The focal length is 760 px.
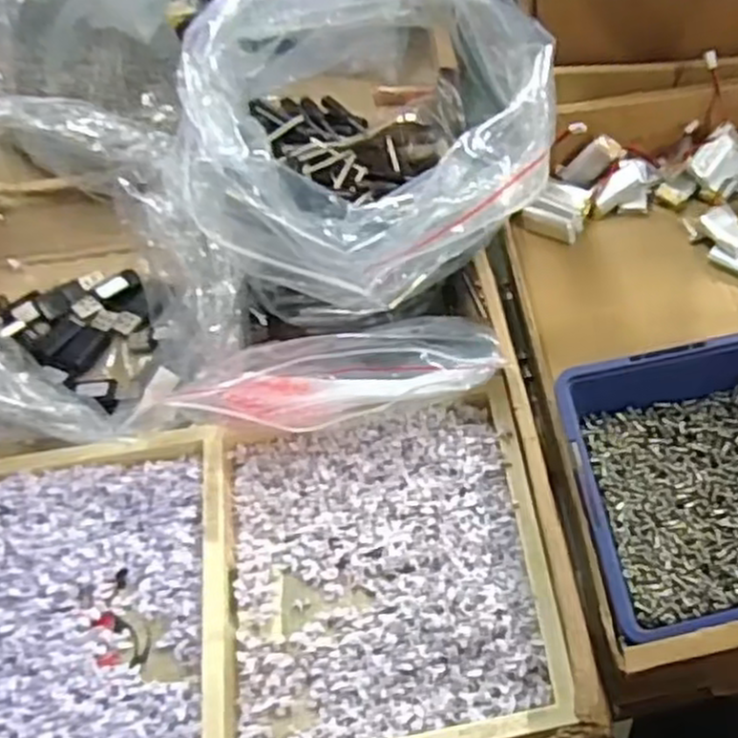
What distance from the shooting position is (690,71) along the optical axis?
1.695ft

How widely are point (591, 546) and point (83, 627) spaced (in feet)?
0.836

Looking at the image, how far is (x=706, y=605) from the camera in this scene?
318 mm

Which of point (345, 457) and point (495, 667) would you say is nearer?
point (495, 667)

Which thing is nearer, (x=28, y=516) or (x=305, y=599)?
(x=305, y=599)

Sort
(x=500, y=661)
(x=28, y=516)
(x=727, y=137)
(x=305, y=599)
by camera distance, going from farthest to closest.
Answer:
(x=727, y=137) → (x=28, y=516) → (x=305, y=599) → (x=500, y=661)

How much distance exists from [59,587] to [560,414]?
268 millimetres

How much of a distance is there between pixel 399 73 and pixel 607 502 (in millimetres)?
405

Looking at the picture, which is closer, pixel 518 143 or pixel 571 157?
pixel 518 143

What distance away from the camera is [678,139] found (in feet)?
1.705

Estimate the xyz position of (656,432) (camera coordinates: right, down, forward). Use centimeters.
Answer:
(15.4, 3.4, 37.9)

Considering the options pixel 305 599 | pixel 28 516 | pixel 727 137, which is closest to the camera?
pixel 305 599

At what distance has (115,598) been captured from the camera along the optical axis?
1.353ft

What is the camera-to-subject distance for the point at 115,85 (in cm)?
62.3

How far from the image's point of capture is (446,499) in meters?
0.395

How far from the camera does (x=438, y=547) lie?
38.0 centimetres

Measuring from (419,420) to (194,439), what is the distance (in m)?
0.124

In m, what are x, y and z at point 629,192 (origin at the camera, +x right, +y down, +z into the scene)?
(0.180, -0.119, 0.508)

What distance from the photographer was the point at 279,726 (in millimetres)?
354

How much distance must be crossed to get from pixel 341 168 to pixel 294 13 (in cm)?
10.8

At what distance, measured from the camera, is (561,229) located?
1.653 ft

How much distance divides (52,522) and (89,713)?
4.17 inches

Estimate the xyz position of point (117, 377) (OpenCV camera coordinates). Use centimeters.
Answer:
(-14.8, 1.1, 52.3)
